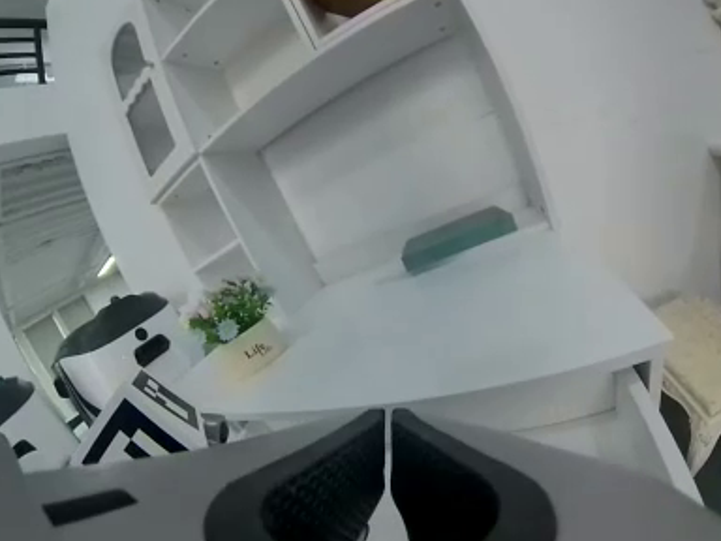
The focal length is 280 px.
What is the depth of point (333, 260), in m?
0.914
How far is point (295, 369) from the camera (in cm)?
45.1
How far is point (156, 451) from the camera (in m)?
0.115
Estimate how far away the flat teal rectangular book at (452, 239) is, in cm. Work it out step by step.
Physical size ≈ 24.9 cm
Edges: (402, 261), (511, 214)
Size in the image = √((511 - 402)² + (261 - 214)²) = 119 px
Depth = focal length × physical size / size in the image = 280 × 24.9 / 119 = 58.6 cm
